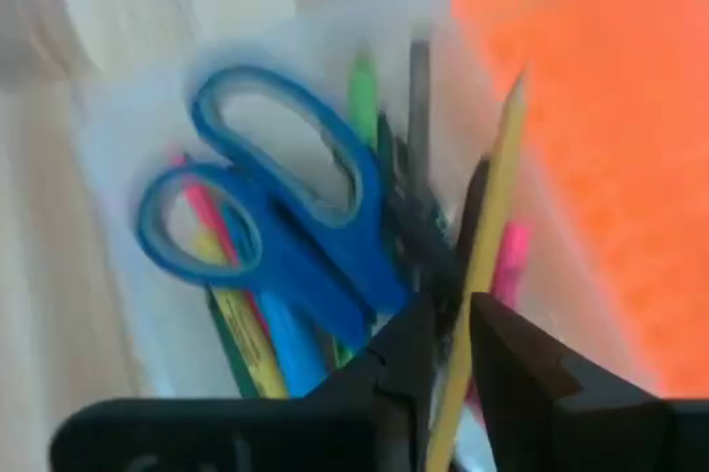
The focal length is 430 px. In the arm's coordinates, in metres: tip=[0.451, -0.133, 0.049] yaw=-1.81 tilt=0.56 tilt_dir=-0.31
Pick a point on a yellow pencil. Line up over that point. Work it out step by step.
Yellow pencil: at (240, 317)
Where the gripper would land: (442, 313)
Gap right in the image ≈ -0.066 m
Gap up in the image ≈ -0.002 m
Image right, in the arm's axes = (cos(yaw), sin(yaw)) = (cos(-1.81), sin(-1.81)) = (-0.237, -0.972)
Image up, in the arm's axes = (-sin(yaw), cos(yaw)) = (0.972, -0.237)
Move = gap right * image right + gap up * image up = -0.066 * (-0.237, -0.972) + (-0.002) * (0.972, -0.237) = (0.014, 0.065) m
Target = tip + move = (0.451, -0.133) + (0.014, 0.065) = (0.465, -0.068) m
Length of the move = sqrt(0.014^2 + 0.065^2) = 0.066 m
Already lined up (within 0.02 m)? 0.066 >= 0.02, so no
